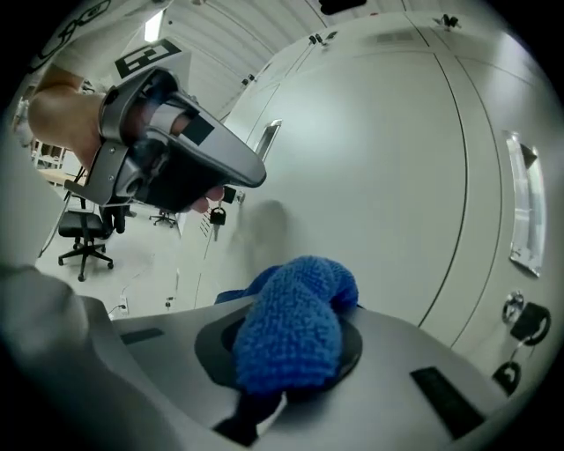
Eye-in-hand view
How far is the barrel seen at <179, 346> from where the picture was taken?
Not in view

Is there a pale grey locker door in this image? Reply YES or NO.
YES

What distance is the spot at pixel <393, 271> from the camera at?
About 69 millimeters

Find a can. Give the pixel, then the depth in mm.
Not found

How much distance separates the camera from the spot at pixel <193, 142>?
About 74 millimeters

The spot at pixel <352, 112> and the handle seen at <263, 136>: how much farther off is the second one?
About 86 millimeters

